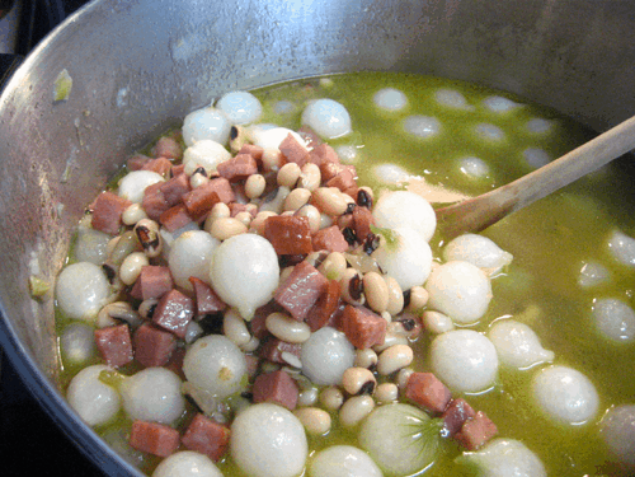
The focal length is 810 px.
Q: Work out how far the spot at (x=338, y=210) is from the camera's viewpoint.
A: 22.8 centimeters
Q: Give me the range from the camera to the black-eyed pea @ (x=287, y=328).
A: 20.2 centimeters
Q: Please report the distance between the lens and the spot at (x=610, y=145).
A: 24.3 centimeters
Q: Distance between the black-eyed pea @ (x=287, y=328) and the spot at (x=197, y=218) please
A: 5.0 centimeters
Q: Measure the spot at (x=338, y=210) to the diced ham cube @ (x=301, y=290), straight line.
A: 3.5 centimeters
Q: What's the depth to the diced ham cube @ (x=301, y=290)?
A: 20.3 centimeters
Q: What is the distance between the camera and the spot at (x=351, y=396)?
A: 20.8 centimeters
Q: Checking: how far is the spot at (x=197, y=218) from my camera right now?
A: 23.2 centimeters
